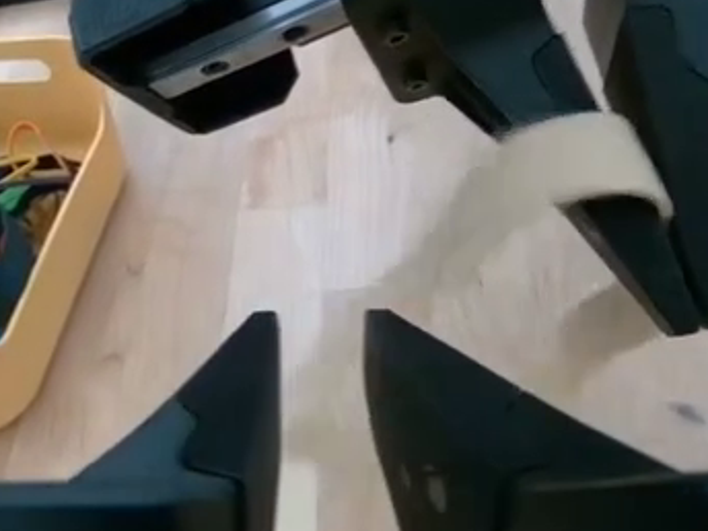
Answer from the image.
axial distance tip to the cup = No cup in this image.
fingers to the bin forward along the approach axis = 16cm.
